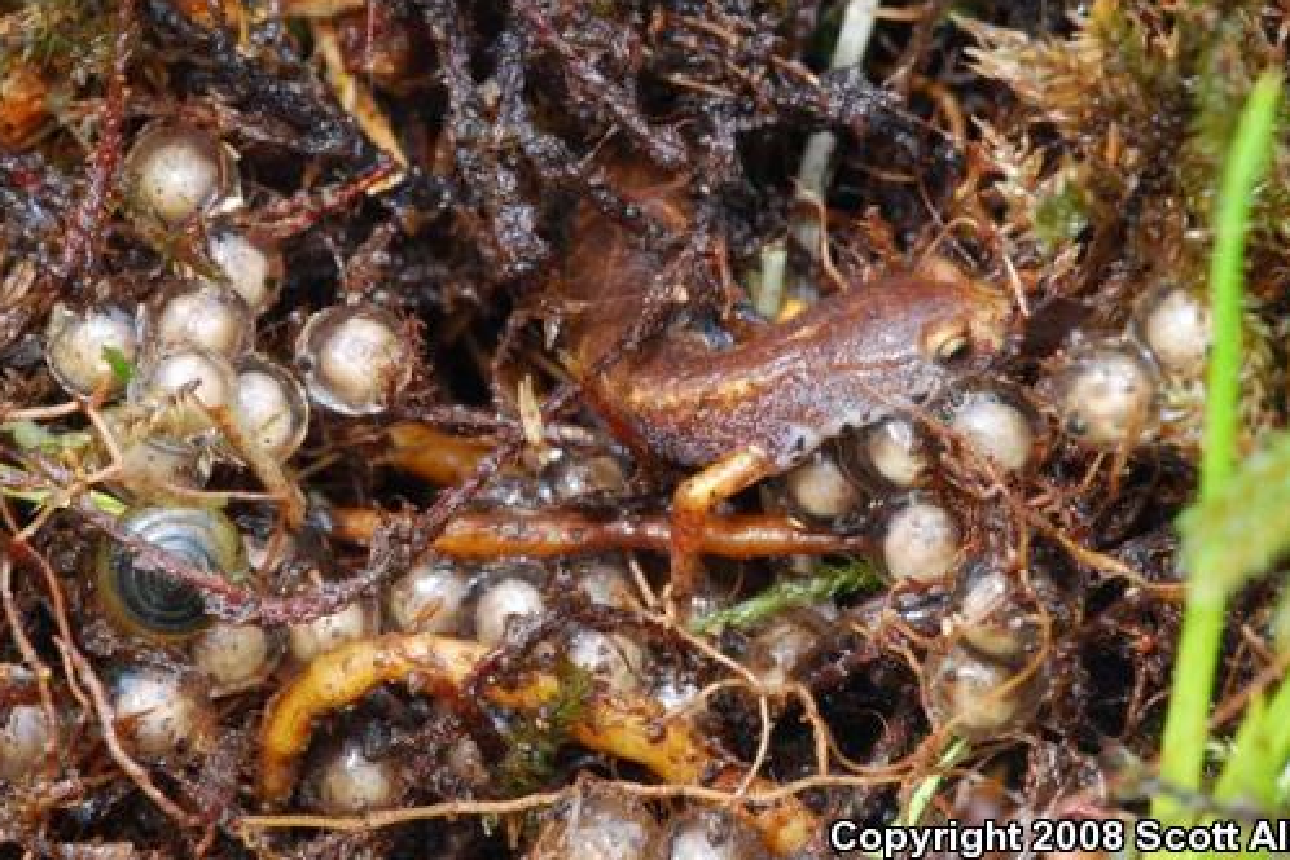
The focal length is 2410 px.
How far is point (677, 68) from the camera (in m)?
0.096
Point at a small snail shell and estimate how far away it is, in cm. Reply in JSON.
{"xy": [156, 586], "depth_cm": 8.8}
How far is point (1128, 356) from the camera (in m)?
0.085
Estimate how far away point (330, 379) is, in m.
0.092
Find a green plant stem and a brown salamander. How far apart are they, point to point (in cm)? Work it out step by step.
Green plant stem: pixel (1218, 439), depth ≈ 7.5 cm
Brown salamander: pixel (757, 369), depth ≈ 9.2 cm
Gap across the image ≈ 1.4 cm
Depth gap = 9.2 − 7.5 = 1.7 cm
Straight-line distance = √(gap across the image² + depth gap²) = √(1.4² + 1.7²) = 2.2 cm
